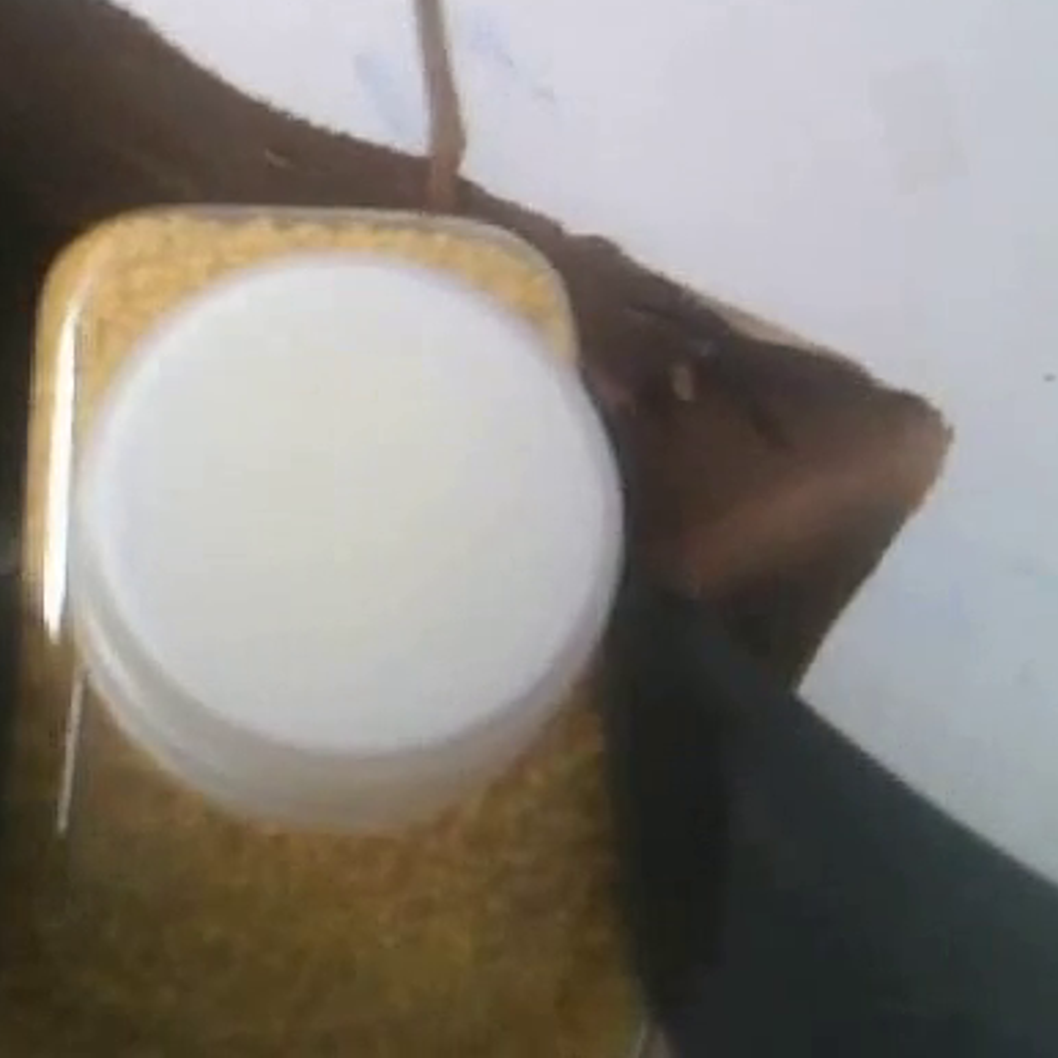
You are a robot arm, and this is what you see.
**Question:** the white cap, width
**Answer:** about 0.043 meters

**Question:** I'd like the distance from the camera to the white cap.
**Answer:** about 0.106 meters

